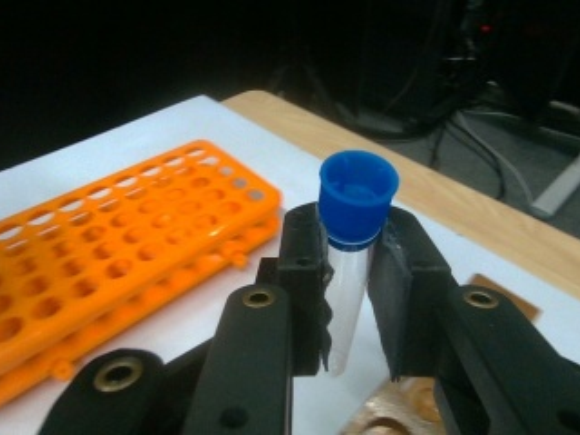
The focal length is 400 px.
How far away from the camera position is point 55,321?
0.236 metres

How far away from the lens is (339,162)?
7.2 centimetres

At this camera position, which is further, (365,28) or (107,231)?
(365,28)

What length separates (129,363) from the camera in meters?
0.057

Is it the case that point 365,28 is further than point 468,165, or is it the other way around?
point 468,165

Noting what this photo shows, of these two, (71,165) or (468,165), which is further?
(468,165)

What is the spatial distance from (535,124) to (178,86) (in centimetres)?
128.8

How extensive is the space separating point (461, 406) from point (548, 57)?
5.527 feet

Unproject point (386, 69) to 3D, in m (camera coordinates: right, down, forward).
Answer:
(0.365, -0.555, 1.461)

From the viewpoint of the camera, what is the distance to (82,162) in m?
0.445

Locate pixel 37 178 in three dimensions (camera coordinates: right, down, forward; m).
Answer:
(-0.266, -0.041, 0.425)

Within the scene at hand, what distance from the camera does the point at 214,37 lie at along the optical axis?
1.300 metres

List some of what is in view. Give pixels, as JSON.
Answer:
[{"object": "clear test tube", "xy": [345, 299]}]

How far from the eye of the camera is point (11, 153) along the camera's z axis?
0.937 m

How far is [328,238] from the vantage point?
77 mm

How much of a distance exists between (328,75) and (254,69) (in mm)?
298

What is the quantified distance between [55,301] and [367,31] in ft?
4.679

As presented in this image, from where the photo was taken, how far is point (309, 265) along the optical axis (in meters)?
0.071
